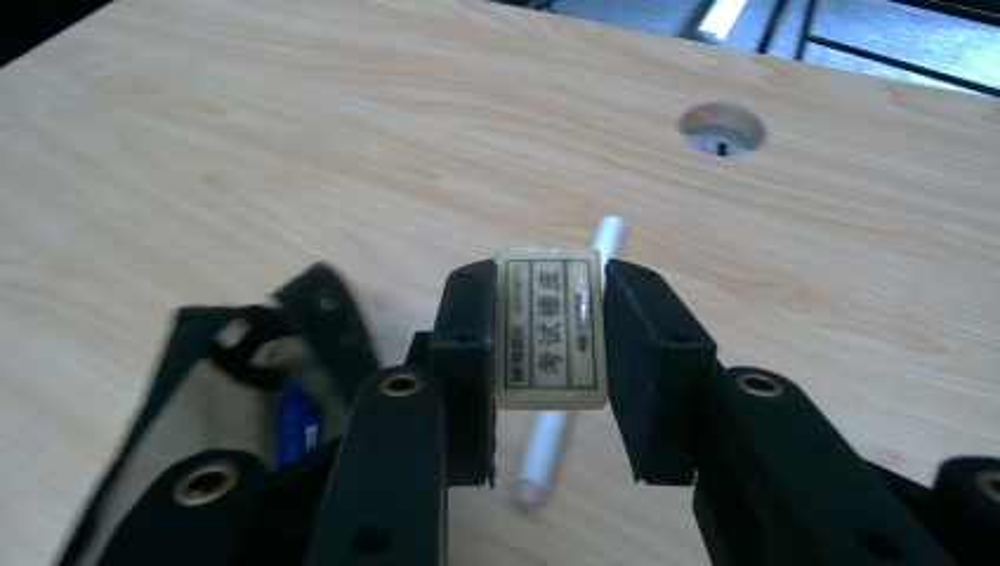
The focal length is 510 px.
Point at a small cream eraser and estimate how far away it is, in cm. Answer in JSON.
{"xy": [550, 373], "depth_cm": 9.4}
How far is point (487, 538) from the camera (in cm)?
19.4
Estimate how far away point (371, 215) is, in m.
0.295
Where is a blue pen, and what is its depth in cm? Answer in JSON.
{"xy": [295, 406], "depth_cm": 22.4}
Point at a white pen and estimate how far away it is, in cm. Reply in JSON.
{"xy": [538, 461], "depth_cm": 19.8}
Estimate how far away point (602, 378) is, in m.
0.094
